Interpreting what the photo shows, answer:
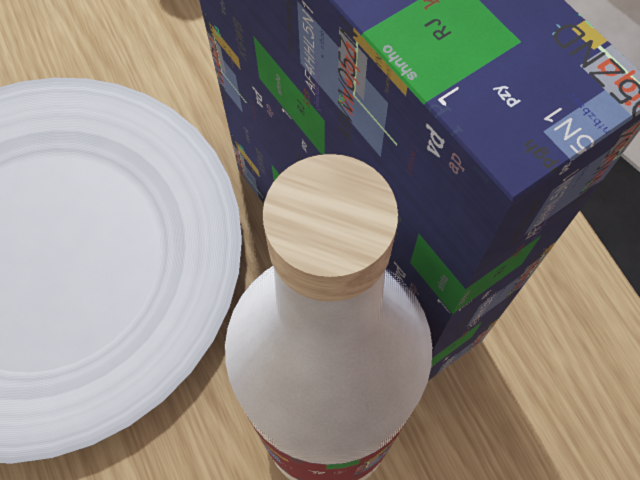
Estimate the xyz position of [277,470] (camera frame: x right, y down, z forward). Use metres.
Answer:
(-0.025, 0.135, 0.430)

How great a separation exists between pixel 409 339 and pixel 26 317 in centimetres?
30.8

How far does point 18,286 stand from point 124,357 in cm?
8.9

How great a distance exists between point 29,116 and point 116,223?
103 millimetres

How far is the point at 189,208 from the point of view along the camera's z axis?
1.589 feet

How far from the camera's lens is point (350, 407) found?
9.29 inches

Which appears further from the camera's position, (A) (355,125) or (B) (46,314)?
(B) (46,314)

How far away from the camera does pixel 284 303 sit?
0.635 feet

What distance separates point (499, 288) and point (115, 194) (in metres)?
0.286

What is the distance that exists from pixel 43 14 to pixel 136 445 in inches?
13.28

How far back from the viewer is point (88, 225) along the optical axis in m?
0.488

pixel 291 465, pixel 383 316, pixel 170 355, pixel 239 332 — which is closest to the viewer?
pixel 383 316

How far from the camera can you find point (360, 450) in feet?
0.857

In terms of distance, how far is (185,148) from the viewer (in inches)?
19.56

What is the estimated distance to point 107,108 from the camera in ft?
1.677

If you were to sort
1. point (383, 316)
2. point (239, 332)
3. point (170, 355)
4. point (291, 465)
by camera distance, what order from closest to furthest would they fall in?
point (383, 316), point (239, 332), point (291, 465), point (170, 355)

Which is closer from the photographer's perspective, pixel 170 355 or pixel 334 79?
pixel 334 79

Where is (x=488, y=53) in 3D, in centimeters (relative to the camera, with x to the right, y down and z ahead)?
(5.0, -5.5, 21.7)

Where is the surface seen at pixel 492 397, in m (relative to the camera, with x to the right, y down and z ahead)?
(0.105, 0.096, 0.446)

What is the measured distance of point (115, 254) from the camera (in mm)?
480

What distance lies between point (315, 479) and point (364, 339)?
0.164 m

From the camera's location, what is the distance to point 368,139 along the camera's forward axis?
0.864 ft
